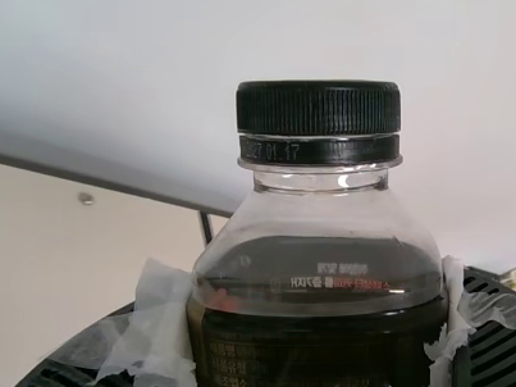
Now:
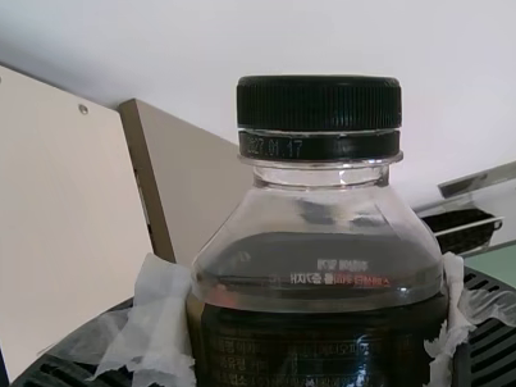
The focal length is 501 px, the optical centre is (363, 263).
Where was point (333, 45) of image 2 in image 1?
[510, 163]
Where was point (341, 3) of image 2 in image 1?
out of view
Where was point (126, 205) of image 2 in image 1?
hidden
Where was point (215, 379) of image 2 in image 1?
on the gripper
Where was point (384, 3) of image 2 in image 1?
out of view
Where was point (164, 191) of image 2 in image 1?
hidden
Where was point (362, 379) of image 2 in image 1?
moved
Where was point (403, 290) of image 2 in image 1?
moved
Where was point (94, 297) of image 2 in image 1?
out of view
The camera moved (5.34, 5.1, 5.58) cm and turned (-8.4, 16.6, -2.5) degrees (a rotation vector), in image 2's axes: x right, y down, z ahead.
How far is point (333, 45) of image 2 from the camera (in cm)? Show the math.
Match in image 1: (510, 163)
Lens distortion: small
Corrected for the turn = (510, 163) rotated by (8.4, -16.6, 2.5) degrees = (369, 93)
Shift in y = 93 - 45 = 48 px
Pixels from centre = 93 - 263 = -170 px
Depth = (focal length · move down - pixels from centre · move ahead) / shift = (501 · 5.1 - (-170) · 5.58) / 48 = (2555.1 - (-948.6)) / 48 = 3503.7 / 48 = 73.0 cm
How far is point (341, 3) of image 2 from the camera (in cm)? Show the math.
Match in image 1: out of view, so can't triangulate
Estimated depth ≈ 62.7 cm
